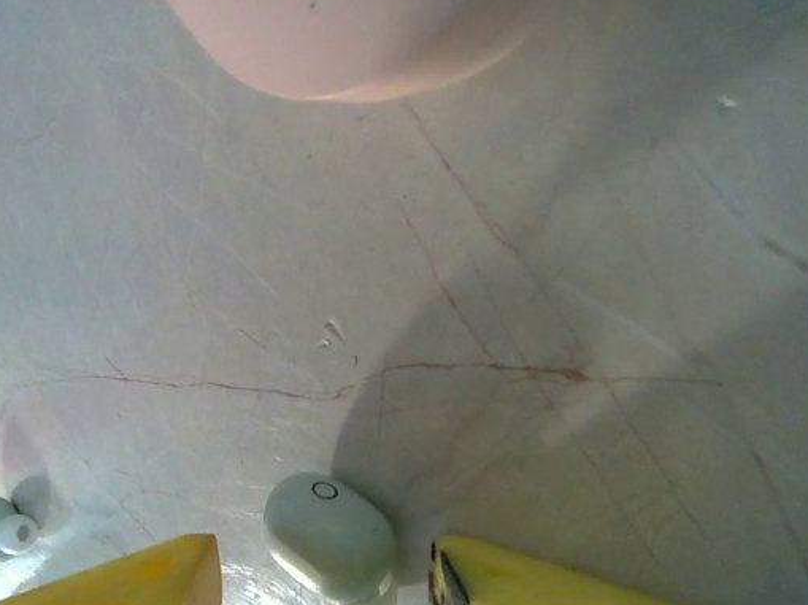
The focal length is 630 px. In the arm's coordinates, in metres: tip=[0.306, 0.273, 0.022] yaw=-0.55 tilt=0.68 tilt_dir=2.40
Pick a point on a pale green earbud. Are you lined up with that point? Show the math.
Pale green earbud: pixel (326, 529)
Where the gripper would land, going straight down: (324, 567)
Error right in the picture ≈ -0.001 m
Error up in the picture ≈ 0.005 m
Picture right, in the arm's axes = (cos(yaw), sin(yaw)) = (cos(-0.55), sin(-0.55)) = (0.853, -0.523)
Picture up, in the arm's axes = (-sin(yaw), cos(yaw)) = (0.523, 0.853)
Move = error right · picture right + error up · picture up = -0.001 · (0.853, -0.523) + 0.005 · (0.523, 0.853) = (0.002, 0.005) m
Goal = tip + move = (0.306, 0.273) + (0.002, 0.005) = (0.308, 0.278) m
Length of the move = √(0.002² + 0.005²) = 0.005 m
Lined up (within 0.02 m)? 0.005 < 0.02, so yes
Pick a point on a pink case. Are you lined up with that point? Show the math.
Pink case: pixel (338, 13)
Where the gripper would land, going straight down: (324, 567)
Error right in the picture ≈ 0.015 m
Error up in the picture ≈ 0.071 m
Picture right, in the arm's axes = (cos(yaw), sin(yaw)) = (cos(-0.55), sin(-0.55)) = (0.853, -0.523)
Picture up, in the arm's axes = (-sin(yaw), cos(yaw)) = (0.523, 0.853)
Move = error right · picture right + error up · picture up = 0.015 · (0.853, -0.523) + 0.071 · (0.523, 0.853) = (0.050, 0.053) m
Goal = tip + move = (0.306, 0.273) + (0.050, 0.053) = (0.356, 0.326) m
Length of the move = √(0.050² + 0.053²) = 0.073 m
Lined up (within 0.02 m)? 0.073 ≥ 0.02, so no
